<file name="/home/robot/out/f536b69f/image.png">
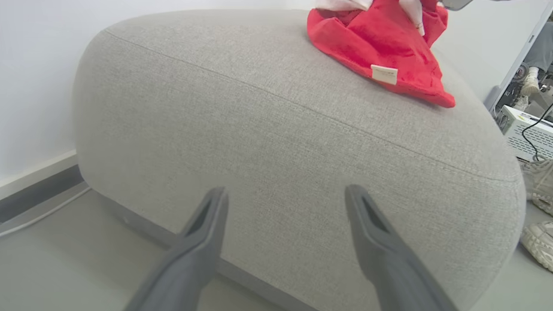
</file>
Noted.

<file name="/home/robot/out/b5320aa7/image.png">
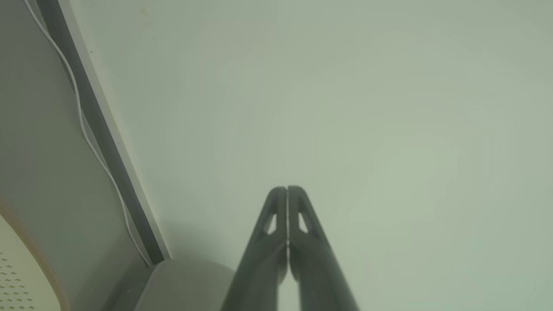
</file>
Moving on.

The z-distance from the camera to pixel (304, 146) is 700 mm.
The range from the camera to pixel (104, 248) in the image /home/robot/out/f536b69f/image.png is 520 mm.
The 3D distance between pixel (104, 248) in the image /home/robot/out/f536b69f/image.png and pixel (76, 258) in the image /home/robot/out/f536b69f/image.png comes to 43 mm.
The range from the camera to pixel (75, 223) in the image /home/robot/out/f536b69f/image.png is 551 mm.
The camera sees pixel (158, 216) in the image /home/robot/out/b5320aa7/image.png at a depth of 857 mm.
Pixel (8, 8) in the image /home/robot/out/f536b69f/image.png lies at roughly 403 mm from the camera.
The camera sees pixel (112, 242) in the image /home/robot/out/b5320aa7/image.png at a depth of 769 mm.
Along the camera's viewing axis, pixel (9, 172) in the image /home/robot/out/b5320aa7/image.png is 515 mm out.
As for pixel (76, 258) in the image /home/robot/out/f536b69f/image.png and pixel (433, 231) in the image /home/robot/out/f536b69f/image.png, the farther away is pixel (76, 258) in the image /home/robot/out/f536b69f/image.png.
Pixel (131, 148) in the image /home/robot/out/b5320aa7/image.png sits 755 mm from the camera.
